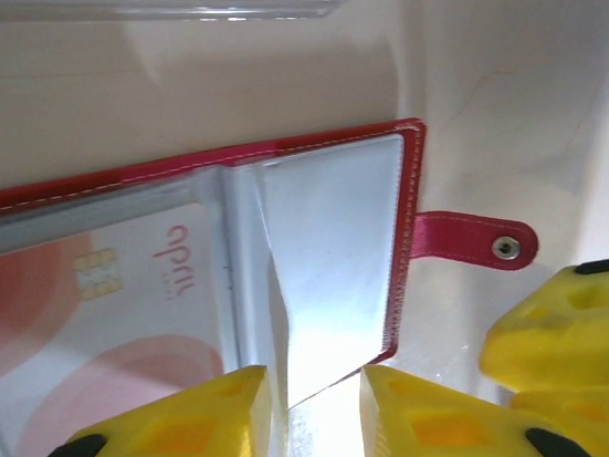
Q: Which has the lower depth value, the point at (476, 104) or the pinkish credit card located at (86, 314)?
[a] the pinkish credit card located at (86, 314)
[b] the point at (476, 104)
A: [a] the pinkish credit card located at (86, 314)
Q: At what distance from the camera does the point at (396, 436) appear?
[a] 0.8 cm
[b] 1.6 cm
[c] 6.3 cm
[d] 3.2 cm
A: [c] 6.3 cm
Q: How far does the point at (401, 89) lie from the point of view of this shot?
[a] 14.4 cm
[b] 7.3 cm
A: [a] 14.4 cm
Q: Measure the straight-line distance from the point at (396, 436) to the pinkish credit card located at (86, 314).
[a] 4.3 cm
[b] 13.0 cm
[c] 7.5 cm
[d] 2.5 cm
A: [c] 7.5 cm
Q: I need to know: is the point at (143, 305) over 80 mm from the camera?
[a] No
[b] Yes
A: [b] Yes
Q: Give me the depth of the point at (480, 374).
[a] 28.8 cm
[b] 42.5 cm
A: [a] 28.8 cm
